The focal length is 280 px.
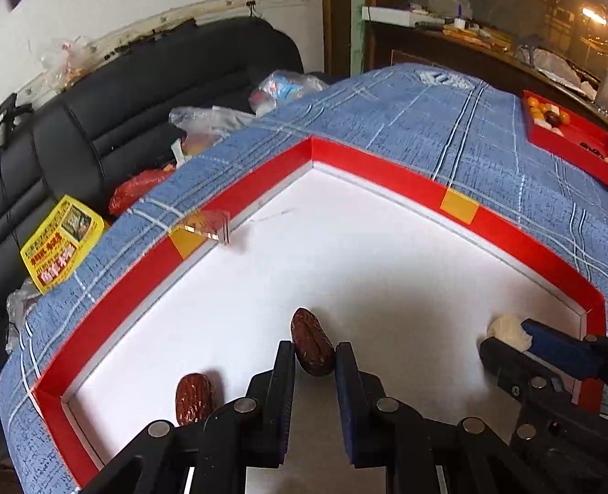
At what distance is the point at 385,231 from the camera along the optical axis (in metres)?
0.177

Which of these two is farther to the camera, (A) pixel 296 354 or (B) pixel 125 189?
(B) pixel 125 189

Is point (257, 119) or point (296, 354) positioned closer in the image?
point (296, 354)

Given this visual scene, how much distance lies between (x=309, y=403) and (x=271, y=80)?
882 mm

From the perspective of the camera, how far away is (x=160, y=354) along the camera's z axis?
127 mm

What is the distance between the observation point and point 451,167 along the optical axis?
232 millimetres

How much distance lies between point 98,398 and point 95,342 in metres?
0.032

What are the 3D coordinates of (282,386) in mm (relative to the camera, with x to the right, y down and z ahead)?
(-7, 46, 85)

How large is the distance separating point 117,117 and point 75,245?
475 mm

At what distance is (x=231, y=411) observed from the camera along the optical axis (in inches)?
2.81

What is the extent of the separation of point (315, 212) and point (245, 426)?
14.5 cm

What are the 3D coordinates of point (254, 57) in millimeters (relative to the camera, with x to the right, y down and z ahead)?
(-190, -741, 902)

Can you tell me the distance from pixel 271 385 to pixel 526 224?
23.5cm

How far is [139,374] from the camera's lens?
11.9 centimetres

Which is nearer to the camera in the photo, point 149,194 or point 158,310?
point 158,310

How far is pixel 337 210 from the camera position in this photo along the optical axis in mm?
191

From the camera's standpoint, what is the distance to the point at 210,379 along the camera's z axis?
11.8cm

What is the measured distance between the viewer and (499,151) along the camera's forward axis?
26.1 cm

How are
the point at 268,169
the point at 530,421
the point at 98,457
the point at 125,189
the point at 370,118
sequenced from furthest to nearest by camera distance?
the point at 125,189 → the point at 370,118 → the point at 268,169 → the point at 98,457 → the point at 530,421

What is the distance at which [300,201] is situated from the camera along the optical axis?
198 millimetres

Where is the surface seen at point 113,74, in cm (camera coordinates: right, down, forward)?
(-62.1, -59.3, 64.0)

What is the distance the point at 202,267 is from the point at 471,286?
0.536 feet

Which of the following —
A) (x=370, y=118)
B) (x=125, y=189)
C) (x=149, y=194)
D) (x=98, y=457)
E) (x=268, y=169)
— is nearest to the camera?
(x=98, y=457)
